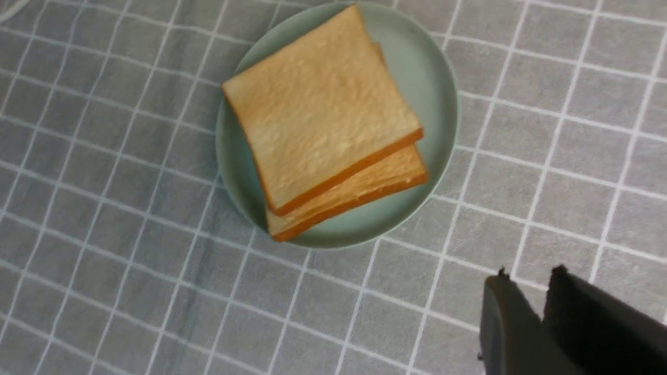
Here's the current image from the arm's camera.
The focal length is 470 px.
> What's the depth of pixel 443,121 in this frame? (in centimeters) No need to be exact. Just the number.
35
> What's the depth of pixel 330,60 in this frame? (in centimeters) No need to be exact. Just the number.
34
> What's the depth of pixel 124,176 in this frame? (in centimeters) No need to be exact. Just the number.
41
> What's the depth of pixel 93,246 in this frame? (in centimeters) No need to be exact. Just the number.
41
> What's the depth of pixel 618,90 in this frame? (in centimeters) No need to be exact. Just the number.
33
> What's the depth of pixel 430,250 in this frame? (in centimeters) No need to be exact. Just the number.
34
